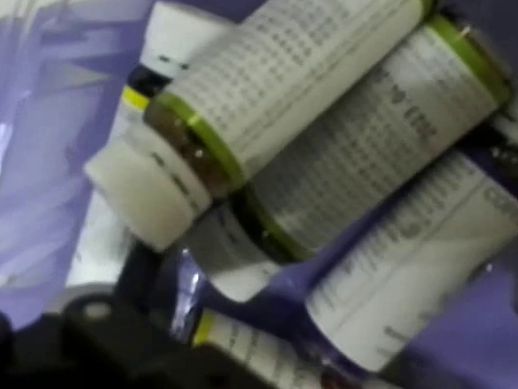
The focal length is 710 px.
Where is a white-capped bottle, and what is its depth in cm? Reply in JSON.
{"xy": [470, 205], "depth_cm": 14.6}
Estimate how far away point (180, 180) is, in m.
0.14
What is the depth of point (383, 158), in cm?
14.5
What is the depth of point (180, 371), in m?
0.09
